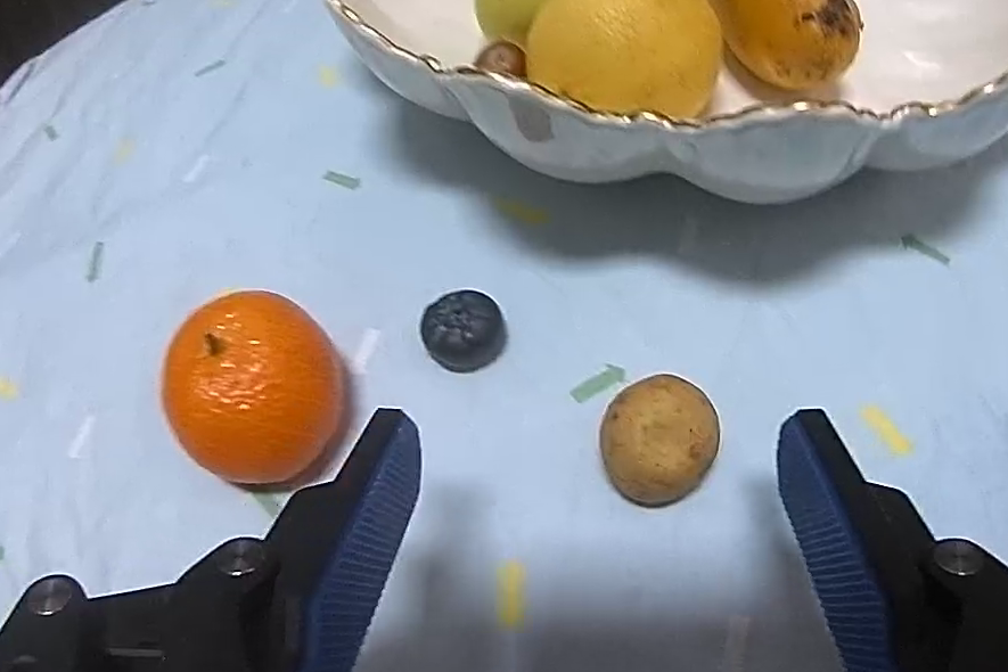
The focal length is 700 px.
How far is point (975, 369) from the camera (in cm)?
16.2
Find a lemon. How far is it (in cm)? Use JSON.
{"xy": [624, 35], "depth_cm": 17.5}
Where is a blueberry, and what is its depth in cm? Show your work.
Position in the image: (464, 328)
Endpoints: (425, 350), (501, 312)
Size in the image = √((501 − 425)² + (350 − 312)²) = 85 px
True size ≈ 2.2 cm
Distance = focal length × true size / size in the image = 700 × 2.2 / 85 = 18.1 cm
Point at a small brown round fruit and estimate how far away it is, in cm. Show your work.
Position in the image: (661, 436)
Endpoints: (606, 475), (712, 404)
Size in the image = √((712 − 606)² + (475 − 404)²) = 128 px
True size ≈ 2.7 cm
Distance = focal length × true size / size in the image = 700 × 2.7 / 128 = 14.8 cm
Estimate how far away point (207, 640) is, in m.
0.058
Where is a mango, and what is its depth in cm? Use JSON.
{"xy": [787, 1], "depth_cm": 19.3}
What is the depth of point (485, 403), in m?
0.169
